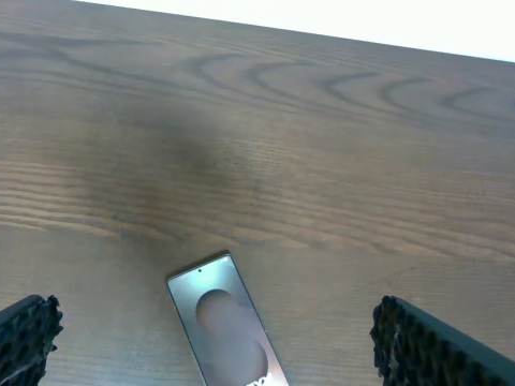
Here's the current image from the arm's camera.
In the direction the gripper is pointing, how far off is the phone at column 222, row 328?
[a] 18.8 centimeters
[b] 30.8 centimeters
[a] 18.8 centimeters

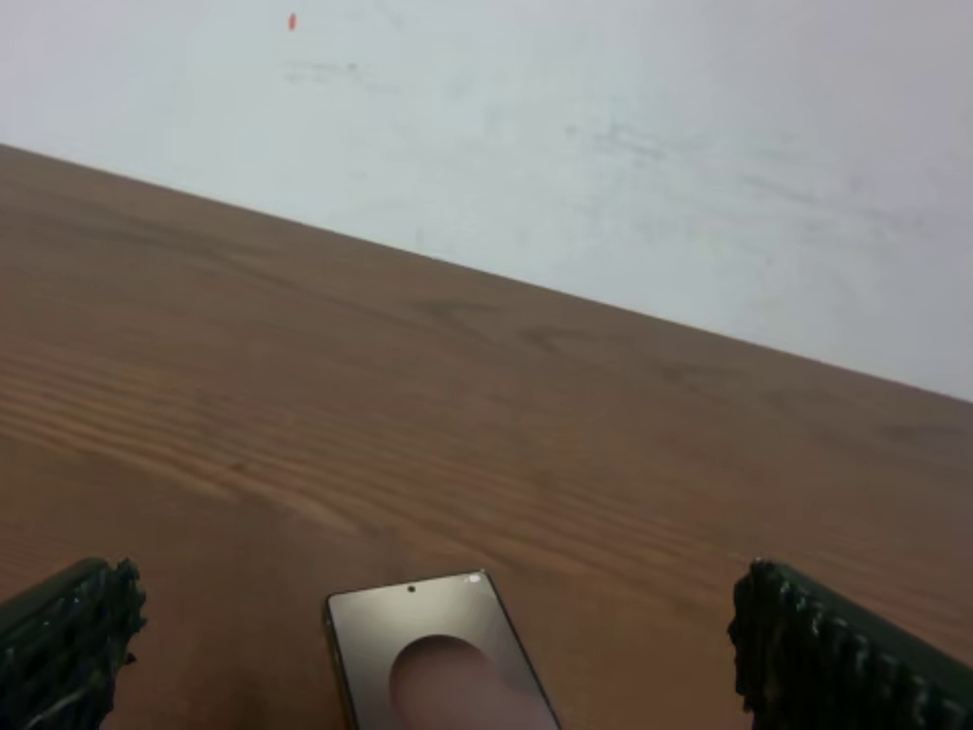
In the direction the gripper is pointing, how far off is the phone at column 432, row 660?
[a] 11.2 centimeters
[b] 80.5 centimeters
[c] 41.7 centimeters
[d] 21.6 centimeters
[a] 11.2 centimeters

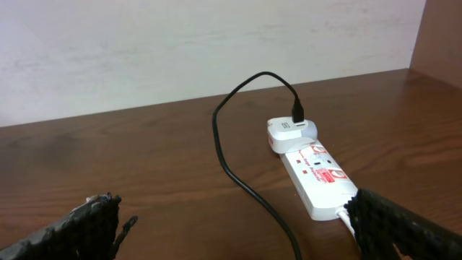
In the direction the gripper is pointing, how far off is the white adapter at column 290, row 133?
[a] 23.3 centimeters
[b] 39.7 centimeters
[a] 23.3 centimeters

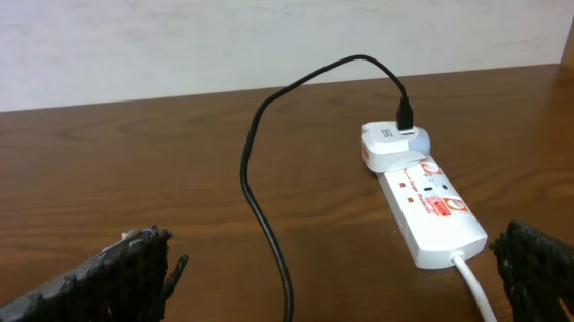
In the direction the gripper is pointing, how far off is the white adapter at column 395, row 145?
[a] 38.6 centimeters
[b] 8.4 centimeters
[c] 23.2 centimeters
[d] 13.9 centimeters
[c] 23.2 centimeters

